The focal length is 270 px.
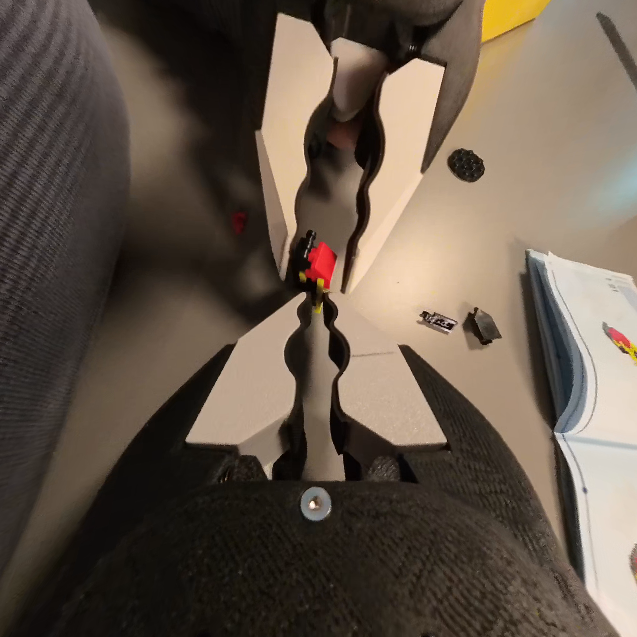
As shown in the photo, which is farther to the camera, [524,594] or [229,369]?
[229,369]

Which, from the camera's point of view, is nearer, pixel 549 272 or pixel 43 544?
pixel 43 544

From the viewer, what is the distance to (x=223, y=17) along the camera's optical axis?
19.5 cm

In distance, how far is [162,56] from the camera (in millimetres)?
199

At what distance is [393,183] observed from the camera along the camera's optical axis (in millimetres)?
119

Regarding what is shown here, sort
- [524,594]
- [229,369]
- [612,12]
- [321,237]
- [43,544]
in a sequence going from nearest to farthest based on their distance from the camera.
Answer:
[524,594], [229,369], [43,544], [321,237], [612,12]

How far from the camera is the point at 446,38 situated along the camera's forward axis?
0.107m

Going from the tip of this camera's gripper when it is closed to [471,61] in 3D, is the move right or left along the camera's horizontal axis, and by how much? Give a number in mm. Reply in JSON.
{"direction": "right", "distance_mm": 63}

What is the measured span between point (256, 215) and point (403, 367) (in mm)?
139

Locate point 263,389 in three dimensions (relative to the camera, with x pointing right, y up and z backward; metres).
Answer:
(-0.016, -0.021, -0.079)

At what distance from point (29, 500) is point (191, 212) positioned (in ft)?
0.506

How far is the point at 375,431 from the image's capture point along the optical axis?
0.067 m

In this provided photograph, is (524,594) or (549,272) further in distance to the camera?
(549,272)

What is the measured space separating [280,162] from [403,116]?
2.18 inches

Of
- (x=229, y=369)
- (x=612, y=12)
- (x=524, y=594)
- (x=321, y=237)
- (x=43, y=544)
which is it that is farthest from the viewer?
(x=612, y=12)

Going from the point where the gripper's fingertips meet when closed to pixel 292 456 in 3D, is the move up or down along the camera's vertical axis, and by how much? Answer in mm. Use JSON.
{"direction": "down", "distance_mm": 83}

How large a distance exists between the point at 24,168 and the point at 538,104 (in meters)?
0.418

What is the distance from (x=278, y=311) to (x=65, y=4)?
0.138 meters

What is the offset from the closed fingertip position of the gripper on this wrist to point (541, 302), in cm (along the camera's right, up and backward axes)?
(16.2, -0.2, -4.0)

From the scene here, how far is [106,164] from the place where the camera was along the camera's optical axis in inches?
4.76

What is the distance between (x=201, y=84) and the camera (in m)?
0.199

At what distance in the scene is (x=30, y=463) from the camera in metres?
0.099

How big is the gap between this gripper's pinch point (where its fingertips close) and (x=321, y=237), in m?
0.049

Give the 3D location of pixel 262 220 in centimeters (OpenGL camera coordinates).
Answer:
(-3.6, 6.4, -17.4)

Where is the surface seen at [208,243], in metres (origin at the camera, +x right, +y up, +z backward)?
(-0.066, 0.046, -0.162)

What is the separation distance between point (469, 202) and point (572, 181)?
0.126 meters

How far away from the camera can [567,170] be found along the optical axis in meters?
0.255
